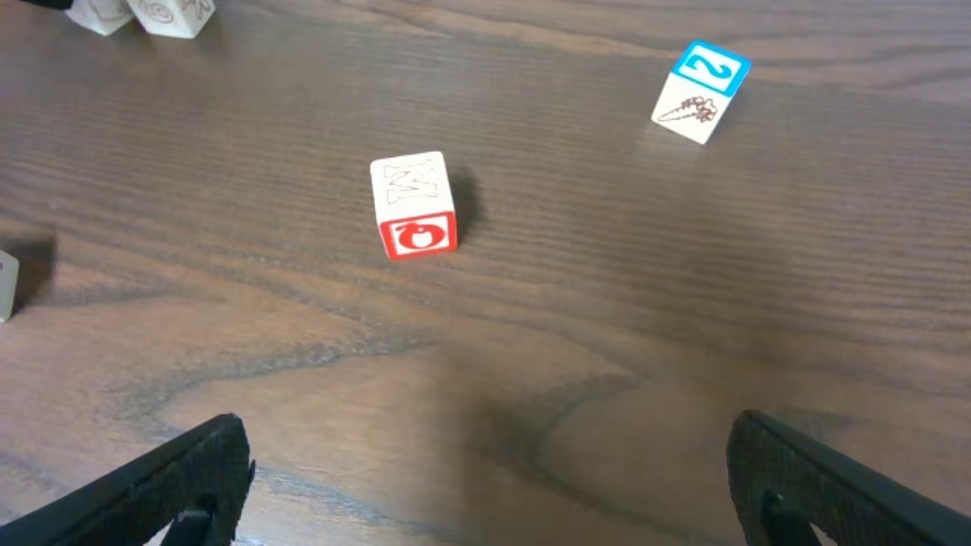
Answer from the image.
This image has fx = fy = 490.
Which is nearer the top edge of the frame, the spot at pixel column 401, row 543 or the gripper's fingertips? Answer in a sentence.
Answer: The gripper's fingertips are closer to the top edge than the spot at pixel column 401, row 543.
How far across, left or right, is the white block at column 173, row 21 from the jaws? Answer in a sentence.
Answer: The lateral move that lines the hand up with the white block at column 173, row 21 is 17.2 cm to the left.
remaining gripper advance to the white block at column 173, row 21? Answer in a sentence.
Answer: Along where the gripper points, the separation between its tips and the white block at column 173, row 21 is 23.0 cm.
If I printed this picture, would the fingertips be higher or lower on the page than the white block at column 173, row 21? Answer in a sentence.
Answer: The fingertips are lower in the picture.
